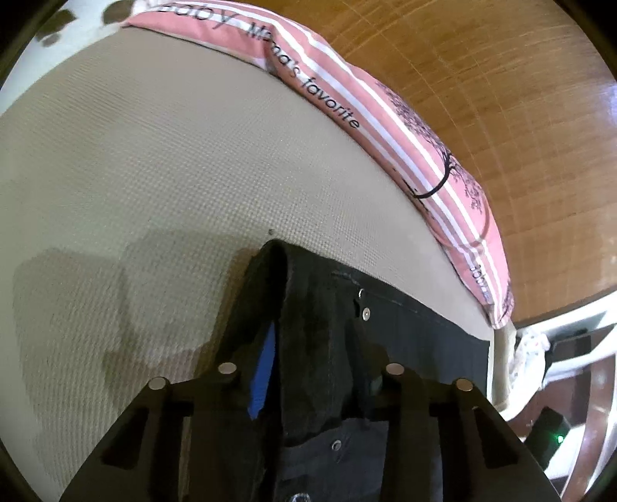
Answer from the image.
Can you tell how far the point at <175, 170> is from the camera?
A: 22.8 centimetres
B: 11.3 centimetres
B
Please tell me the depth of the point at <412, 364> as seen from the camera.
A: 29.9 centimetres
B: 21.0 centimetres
B
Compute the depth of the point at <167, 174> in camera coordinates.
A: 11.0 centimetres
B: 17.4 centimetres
A
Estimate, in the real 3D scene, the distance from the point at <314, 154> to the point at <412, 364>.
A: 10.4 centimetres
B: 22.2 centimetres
B
